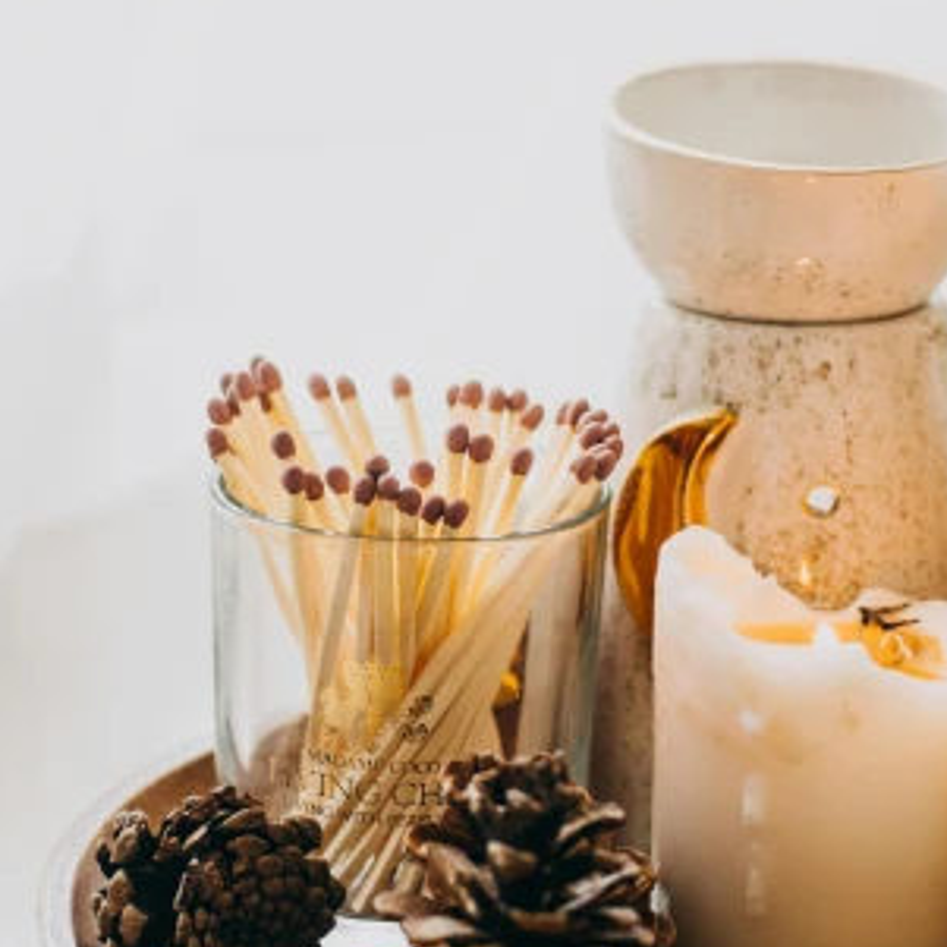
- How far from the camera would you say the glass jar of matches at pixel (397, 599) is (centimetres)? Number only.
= 82.3
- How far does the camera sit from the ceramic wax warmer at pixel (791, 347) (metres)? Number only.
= 0.849
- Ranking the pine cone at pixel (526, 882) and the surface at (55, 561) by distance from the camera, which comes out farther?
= surface at (55, 561)
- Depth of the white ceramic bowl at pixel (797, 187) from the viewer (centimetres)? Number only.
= 83.1
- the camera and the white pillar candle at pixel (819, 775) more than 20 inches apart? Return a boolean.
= true
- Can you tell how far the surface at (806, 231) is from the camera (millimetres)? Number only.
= 836
